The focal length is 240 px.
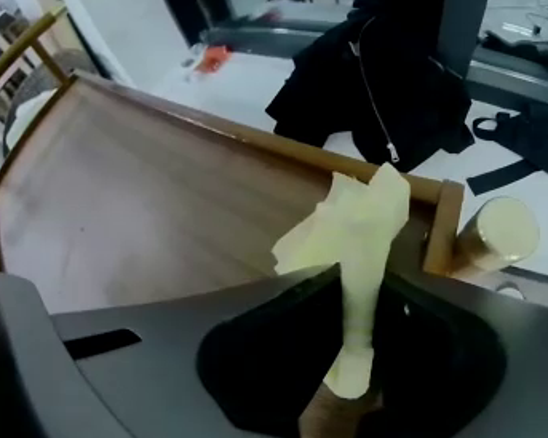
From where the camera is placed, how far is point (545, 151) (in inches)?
10.18

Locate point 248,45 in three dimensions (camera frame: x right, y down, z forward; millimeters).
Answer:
(-121, -556, 693)

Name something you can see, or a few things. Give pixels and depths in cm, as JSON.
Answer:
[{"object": "cream cylinder", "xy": [496, 229], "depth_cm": 6.9}, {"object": "cloth", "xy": [350, 219], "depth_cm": 12.3}]

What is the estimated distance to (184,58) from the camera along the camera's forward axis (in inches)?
32.67

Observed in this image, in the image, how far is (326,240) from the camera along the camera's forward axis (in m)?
0.130

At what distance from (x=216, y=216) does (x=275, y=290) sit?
0.265 ft

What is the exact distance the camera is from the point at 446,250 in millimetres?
104

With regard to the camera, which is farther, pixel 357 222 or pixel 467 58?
pixel 467 58

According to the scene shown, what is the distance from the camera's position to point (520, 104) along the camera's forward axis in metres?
0.303

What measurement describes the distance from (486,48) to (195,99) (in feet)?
2.824

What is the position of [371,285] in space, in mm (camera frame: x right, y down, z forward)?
(41, 31, 103)

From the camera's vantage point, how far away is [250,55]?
2.323 feet

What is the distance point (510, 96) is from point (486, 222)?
543 mm

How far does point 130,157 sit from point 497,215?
265 mm

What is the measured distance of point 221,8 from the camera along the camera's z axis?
77.9 cm

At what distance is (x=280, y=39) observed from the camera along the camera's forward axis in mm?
617

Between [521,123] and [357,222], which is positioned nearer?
[357,222]

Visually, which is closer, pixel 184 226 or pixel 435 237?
pixel 435 237
